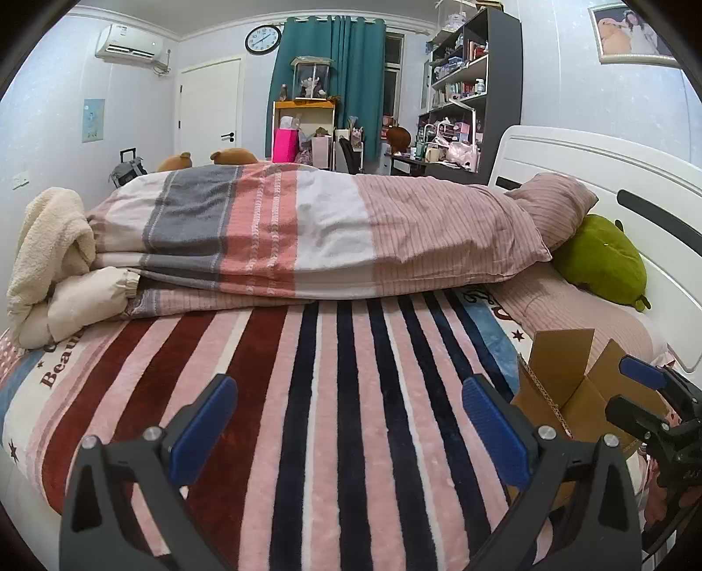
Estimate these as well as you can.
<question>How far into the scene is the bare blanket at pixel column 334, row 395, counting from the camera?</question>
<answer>0.373 m</answer>
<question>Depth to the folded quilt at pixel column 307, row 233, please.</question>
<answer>0.551 m</answer>
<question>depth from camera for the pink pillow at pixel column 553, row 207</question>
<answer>0.504 m</answer>
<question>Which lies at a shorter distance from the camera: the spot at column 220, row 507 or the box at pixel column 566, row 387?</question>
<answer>The spot at column 220, row 507</answer>
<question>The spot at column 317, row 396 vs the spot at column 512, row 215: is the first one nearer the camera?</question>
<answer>Yes</answer>
